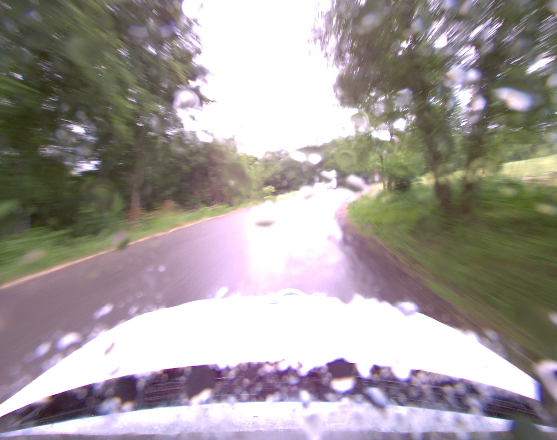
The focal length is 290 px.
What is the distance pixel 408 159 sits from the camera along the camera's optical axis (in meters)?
14.2

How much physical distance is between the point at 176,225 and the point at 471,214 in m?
9.90

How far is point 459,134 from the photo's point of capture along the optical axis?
13.8m

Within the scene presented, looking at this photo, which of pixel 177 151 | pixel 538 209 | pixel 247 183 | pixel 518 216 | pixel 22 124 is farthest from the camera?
pixel 247 183

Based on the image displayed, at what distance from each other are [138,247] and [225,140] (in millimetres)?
20005

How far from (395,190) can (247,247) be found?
10.4 meters

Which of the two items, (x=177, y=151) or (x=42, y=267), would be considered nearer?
(x=42, y=267)

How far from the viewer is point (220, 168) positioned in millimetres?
24647

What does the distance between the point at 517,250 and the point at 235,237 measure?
6.54 meters

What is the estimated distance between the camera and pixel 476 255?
18.4 ft

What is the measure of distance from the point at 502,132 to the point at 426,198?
599 centimetres

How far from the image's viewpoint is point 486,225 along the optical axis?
7193 millimetres

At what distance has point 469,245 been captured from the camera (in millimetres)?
5676

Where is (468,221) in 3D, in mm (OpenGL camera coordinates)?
(4543, -13, -6976)

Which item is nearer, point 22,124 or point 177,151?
point 22,124

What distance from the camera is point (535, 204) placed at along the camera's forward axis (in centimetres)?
693

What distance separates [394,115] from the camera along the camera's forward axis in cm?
1034

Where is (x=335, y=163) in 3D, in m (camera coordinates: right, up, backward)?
(14.27, 14.24, -71.59)

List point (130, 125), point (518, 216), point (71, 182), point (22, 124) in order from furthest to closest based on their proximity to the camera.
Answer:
1. point (71, 182)
2. point (130, 125)
3. point (22, 124)
4. point (518, 216)

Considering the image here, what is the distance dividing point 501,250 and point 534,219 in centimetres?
274

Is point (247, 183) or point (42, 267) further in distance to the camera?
point (247, 183)

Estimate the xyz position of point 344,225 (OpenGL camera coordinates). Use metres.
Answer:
(2.57, -0.19, -11.39)

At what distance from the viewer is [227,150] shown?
2660 cm
